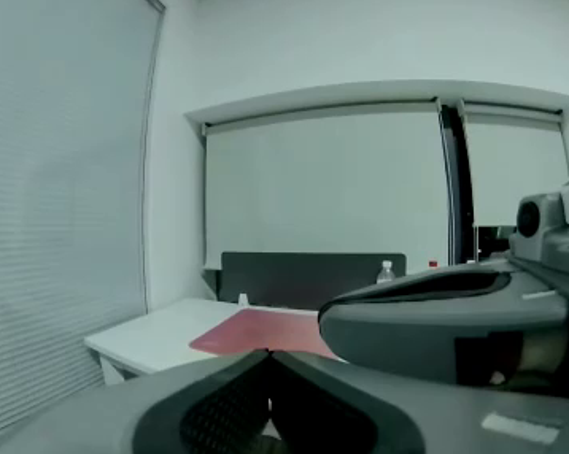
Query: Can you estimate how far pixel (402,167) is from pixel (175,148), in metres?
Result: 1.165
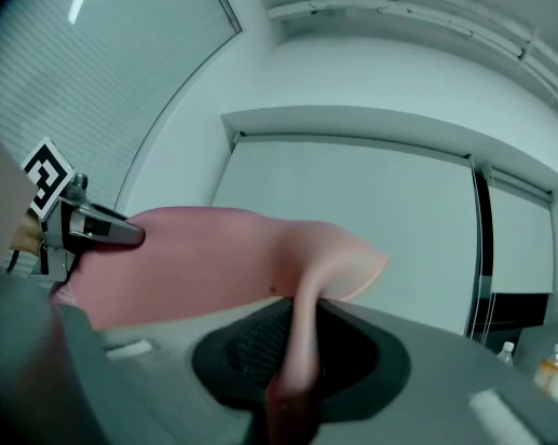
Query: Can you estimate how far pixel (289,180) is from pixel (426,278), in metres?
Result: 0.709
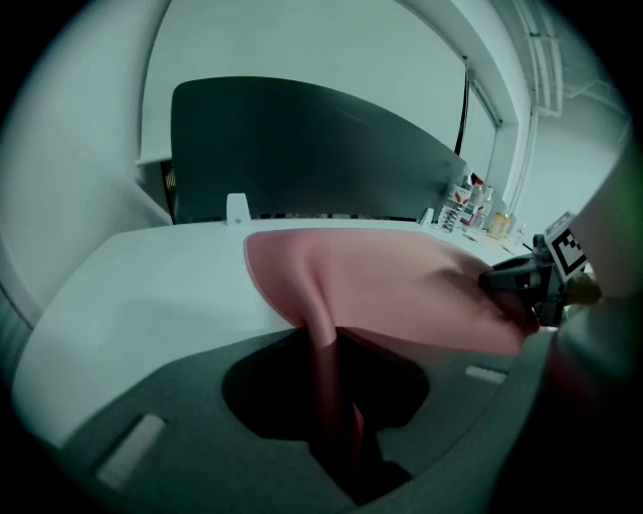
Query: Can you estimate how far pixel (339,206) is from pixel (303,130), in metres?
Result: 0.166
